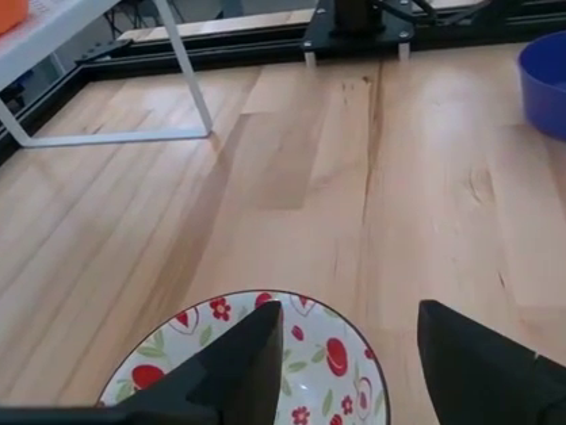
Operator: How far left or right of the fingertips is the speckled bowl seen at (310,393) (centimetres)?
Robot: left: 1.2 centimetres
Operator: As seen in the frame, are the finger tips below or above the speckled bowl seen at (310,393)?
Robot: above
